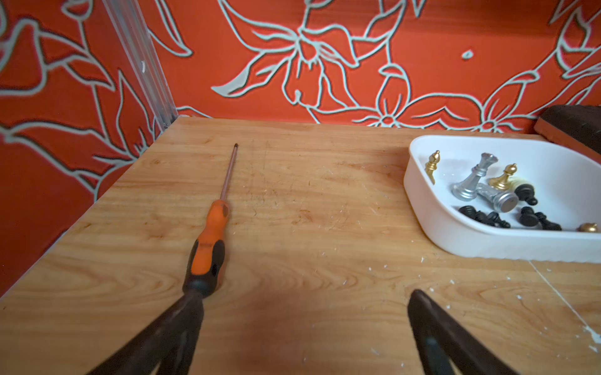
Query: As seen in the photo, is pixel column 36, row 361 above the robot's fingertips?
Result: no
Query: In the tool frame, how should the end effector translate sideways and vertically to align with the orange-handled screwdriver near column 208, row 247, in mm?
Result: left 95 millimetres and down 62 millimetres
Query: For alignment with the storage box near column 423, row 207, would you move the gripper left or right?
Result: right
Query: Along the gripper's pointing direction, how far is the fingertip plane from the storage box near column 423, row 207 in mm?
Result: approx. 151 millimetres
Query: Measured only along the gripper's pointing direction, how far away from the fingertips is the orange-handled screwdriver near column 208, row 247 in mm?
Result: approx. 98 millimetres
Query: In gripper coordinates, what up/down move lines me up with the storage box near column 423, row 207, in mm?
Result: down 53 millimetres
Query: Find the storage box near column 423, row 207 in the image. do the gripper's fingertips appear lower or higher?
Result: lower
